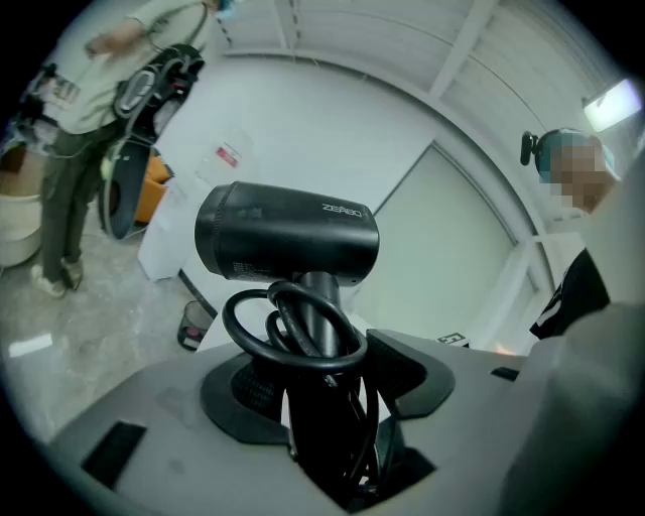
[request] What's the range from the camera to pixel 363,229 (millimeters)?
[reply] 110 mm.
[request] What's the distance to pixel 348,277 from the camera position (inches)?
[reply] 4.6 in.
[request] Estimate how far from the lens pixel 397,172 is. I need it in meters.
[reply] 0.968 m.
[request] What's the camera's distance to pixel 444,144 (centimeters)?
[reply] 100.2 cm.
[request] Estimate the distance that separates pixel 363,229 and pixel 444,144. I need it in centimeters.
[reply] 176.1 cm.
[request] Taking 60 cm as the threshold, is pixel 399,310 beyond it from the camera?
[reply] Yes.
